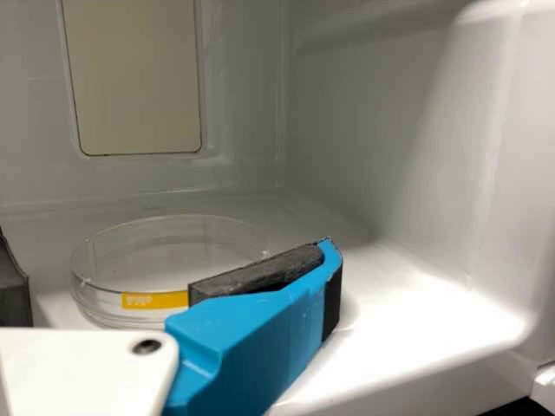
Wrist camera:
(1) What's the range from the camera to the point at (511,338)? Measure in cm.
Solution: 16.0
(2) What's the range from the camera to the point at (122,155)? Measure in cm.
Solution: 34.0
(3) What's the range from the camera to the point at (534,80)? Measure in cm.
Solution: 14.7
